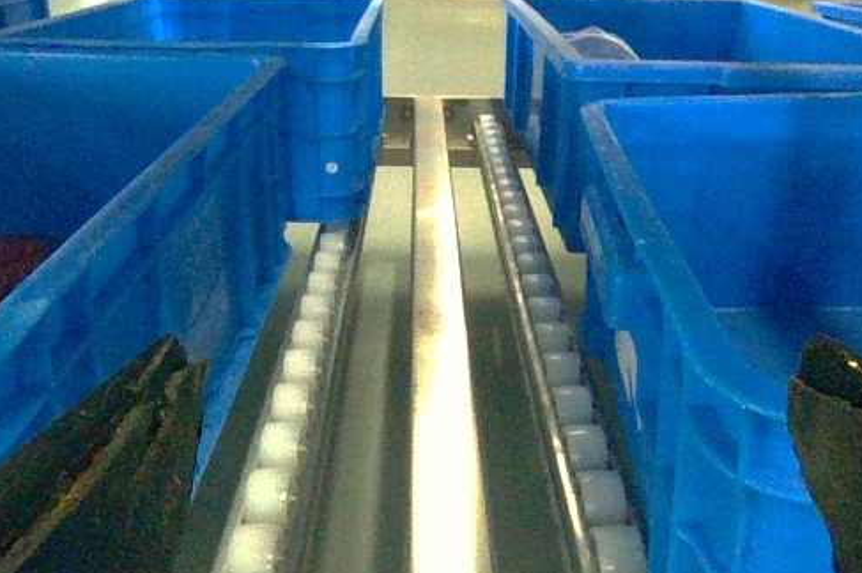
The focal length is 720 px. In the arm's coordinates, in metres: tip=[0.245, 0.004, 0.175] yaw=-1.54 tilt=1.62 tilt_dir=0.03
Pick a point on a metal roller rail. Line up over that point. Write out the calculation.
Metal roller rail: at (602, 542)
Spot straight below the gripper: below the picture
Gap right in the picture ≈ 0.075 m
Gap up in the picture ≈ 0.143 m
Picture right, in the arm's axes = (cos(yaw), sin(yaw)) = (cos(-1.54), sin(-1.54)) = (0.031, -1.000)
Picture up, in the arm's axes = (-sin(yaw), cos(yaw)) = (1.000, 0.031)
Move = gap right × picture right + gap up × picture up = 0.075 × (0.031, -1.000) + 0.143 × (1.000, 0.031) = (0.145, -0.071) m
New position = tip + move = (0.245, 0.004) + (0.145, -0.071) = (0.390, -0.067) m
Distance to move = √(0.145² + (-0.071)²) = 0.161 m
Lined up before moving (within 0.02 m)? 0.161 ≥ 0.02, so no
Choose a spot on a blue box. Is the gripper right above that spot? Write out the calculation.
Blue box: at (146, 229)
Spot straight below the gripper: below the picture
Gap right in the picture ≈ -0.122 m
Gap up in the picture ≈ 0.172 m
Picture right, in the arm's axes = (cos(yaw), sin(yaw)) = (cos(-1.54), sin(-1.54)) = (0.031, -1.000)
Picture up, in the arm's axes = (-sin(yaw), cos(yaw)) = (1.000, 0.031)
Move = gap right × picture right + gap up × picture up = -0.122 × (0.031, -1.000) + 0.172 × (1.000, 0.031) = (0.168, 0.127) m
New position = tip + move = (0.245, 0.004) + (0.168, 0.127) = (0.413, 0.131) m
Distance to move = √(0.168² + 0.127²) = 0.211 m
Lined up (within 0.02 m)? 0.211 ≥ 0.02, so no
